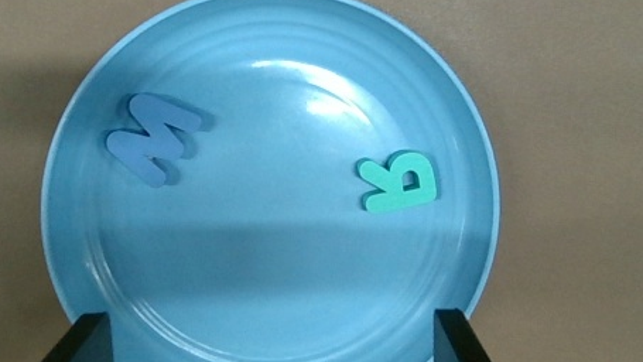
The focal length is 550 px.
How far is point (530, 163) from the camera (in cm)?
26.8
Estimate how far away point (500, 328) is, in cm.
27.4
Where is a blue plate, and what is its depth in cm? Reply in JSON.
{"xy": [270, 183], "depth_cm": 25.5}
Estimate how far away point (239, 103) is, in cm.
25.0
